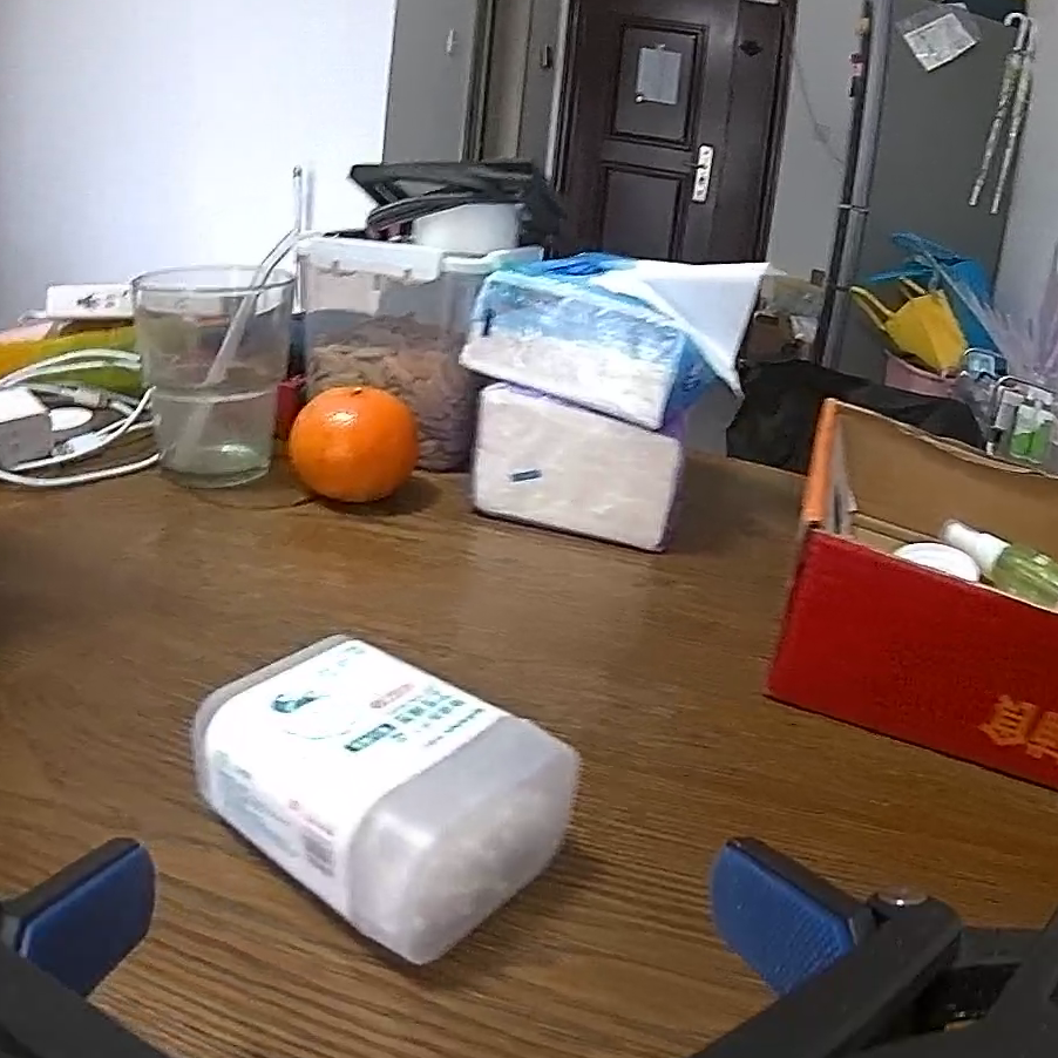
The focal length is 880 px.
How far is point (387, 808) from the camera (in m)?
0.191
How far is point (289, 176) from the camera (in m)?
2.490
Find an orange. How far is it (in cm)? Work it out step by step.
Position in the image: (352, 439)
Edges: (289, 445), (418, 445)
Span in the image = 418 − 289 = 129 px
Physical span ≈ 6.4 cm
Distance = focal length × physical span / span in the image = 880 × 6.4 / 129 = 43.7 cm
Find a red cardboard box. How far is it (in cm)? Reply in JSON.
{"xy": [886, 645], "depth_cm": 28.3}
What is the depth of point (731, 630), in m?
0.359
